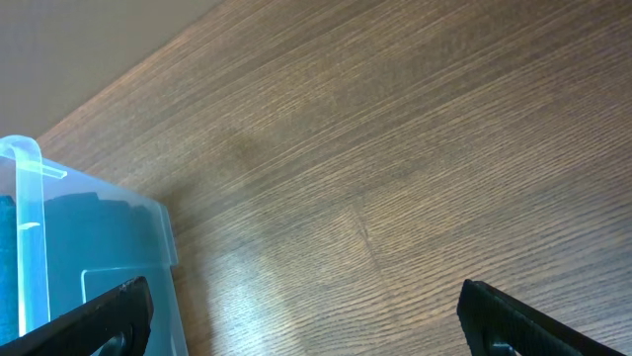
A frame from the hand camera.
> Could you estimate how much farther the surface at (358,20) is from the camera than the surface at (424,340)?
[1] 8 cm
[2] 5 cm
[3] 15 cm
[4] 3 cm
1
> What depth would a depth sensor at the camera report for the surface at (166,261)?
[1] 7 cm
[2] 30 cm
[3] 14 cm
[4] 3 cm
2
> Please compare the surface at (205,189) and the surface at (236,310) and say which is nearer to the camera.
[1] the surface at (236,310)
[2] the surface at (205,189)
1
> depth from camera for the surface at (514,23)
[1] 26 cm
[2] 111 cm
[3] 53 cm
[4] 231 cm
1
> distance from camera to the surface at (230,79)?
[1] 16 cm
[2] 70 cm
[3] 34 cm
3
